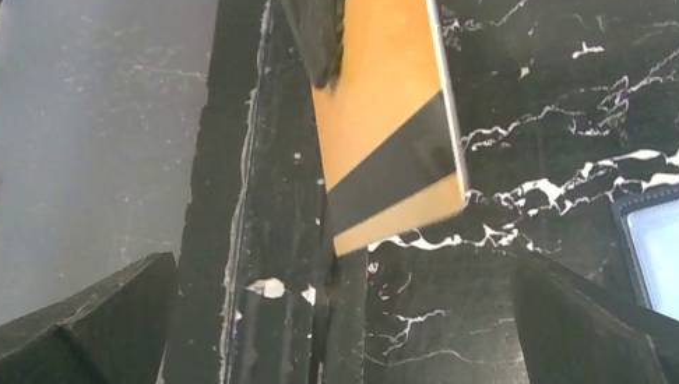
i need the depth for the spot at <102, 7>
approximately 61.7 centimetres

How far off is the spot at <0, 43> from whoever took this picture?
approximately 71.7 centimetres

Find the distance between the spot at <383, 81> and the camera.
approximately 11.2 centimetres

